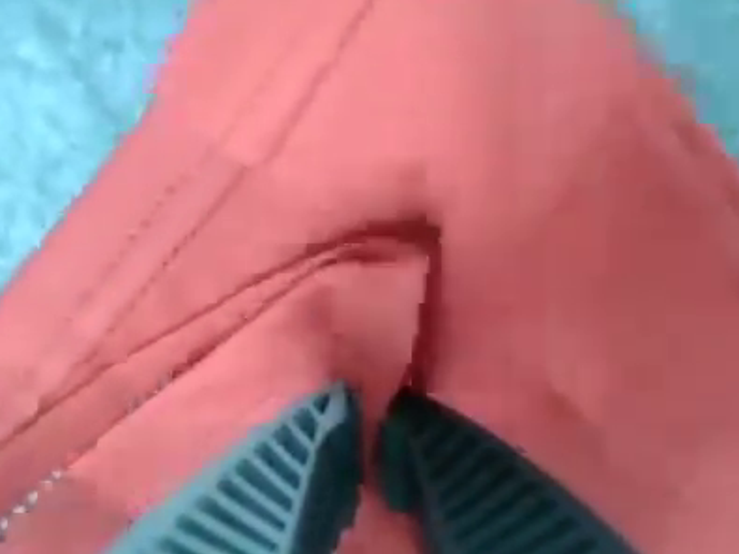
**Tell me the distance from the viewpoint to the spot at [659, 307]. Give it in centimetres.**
14 centimetres.

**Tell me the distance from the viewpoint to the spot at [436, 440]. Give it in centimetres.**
12 centimetres.

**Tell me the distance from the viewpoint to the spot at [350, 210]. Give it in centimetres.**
14 centimetres.

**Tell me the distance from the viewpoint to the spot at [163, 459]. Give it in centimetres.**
15 centimetres.

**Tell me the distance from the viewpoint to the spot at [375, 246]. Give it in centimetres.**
14 centimetres.

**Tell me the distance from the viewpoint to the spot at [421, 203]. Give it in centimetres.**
14 centimetres.

